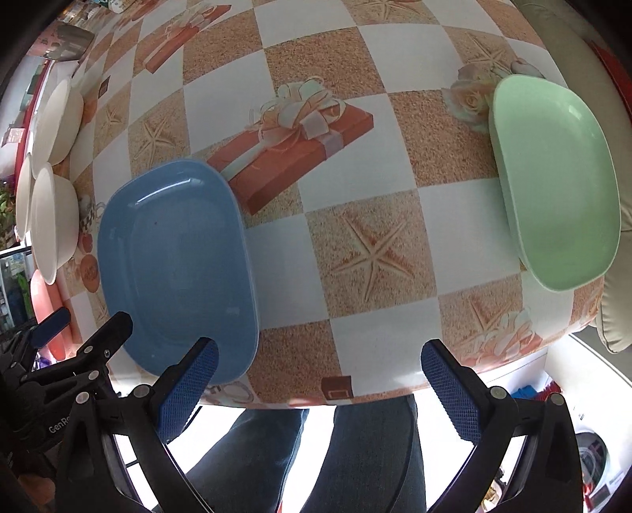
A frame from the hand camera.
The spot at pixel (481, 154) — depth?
99 millimetres
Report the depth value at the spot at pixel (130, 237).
135 millimetres
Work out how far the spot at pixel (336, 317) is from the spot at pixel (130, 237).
150 millimetres
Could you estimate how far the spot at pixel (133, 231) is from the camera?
134 millimetres
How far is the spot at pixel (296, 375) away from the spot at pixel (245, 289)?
61 millimetres
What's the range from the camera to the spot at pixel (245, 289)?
129 millimetres
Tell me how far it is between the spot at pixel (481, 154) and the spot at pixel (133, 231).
221 millimetres
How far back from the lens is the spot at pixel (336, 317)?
127 millimetres
